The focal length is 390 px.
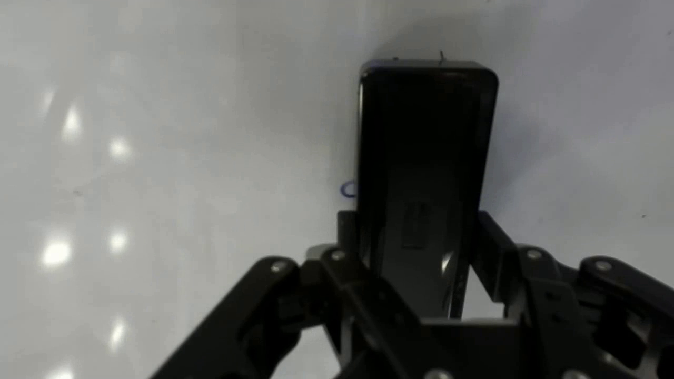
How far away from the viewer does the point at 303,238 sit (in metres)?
0.183

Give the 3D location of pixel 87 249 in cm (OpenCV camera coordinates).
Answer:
(-10.6, 2.5, 16.3)

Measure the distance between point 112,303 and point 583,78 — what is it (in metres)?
0.239

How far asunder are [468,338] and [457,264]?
0.222ft

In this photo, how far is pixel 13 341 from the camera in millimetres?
173

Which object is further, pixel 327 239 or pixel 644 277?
pixel 327 239

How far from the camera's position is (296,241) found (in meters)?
0.183

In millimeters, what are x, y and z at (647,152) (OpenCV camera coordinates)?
(160, -20, 202)

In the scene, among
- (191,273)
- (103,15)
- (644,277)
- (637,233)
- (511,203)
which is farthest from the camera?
(637,233)

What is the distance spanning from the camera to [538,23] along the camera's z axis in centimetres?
16.5

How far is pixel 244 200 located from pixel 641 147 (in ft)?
0.660

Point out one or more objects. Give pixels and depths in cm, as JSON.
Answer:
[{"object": "board", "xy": [210, 158], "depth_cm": 15.9}, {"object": "black duster", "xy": [428, 131], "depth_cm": 13.7}]

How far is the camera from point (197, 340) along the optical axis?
88 millimetres

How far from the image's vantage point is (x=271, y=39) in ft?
0.482

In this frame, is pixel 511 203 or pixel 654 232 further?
pixel 654 232

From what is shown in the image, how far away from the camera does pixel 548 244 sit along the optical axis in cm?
21.6

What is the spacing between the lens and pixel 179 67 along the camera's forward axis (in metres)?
0.144
